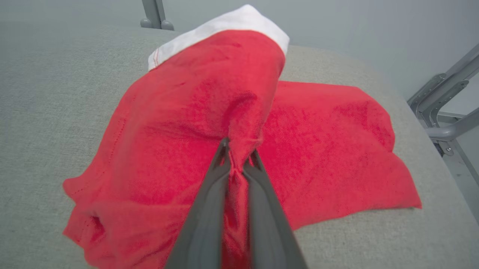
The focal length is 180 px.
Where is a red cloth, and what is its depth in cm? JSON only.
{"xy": [198, 101], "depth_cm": 11.5}
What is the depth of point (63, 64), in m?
0.232
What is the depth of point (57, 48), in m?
0.256
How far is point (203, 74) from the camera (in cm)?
11.6
